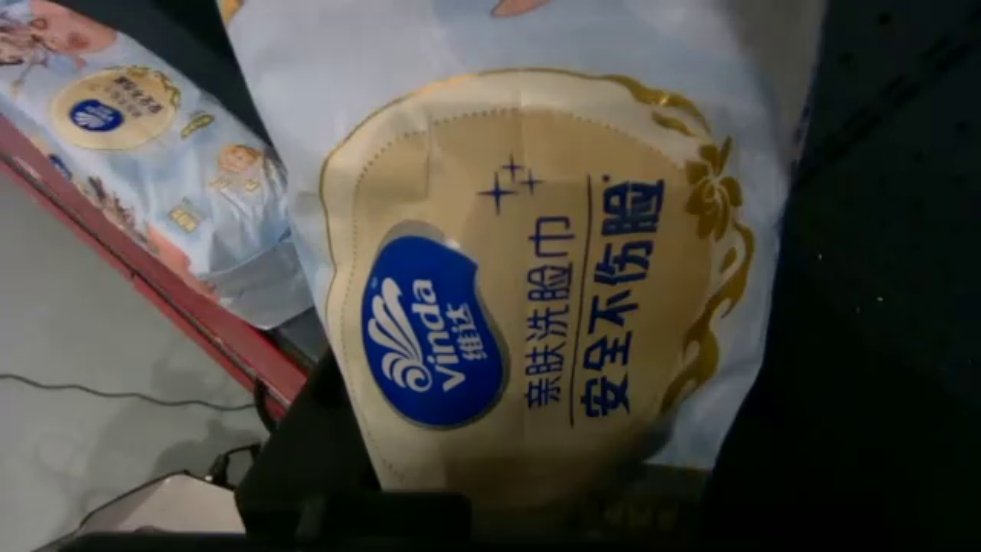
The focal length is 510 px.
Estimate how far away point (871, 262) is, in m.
0.348
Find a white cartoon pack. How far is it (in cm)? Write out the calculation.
Pixel: (138, 138)
Opposite edges: (105, 214), (206, 92)
Span in pixels = √((206 − 105)² + (214 − 92)²) = 158 px
Real span ≈ 8.3 cm
Distance from the camera = focal length × real span / span in pixels = 510 × 8.3 / 158 = 26.8 cm
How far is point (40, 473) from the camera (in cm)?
106.3
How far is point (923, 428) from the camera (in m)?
0.366
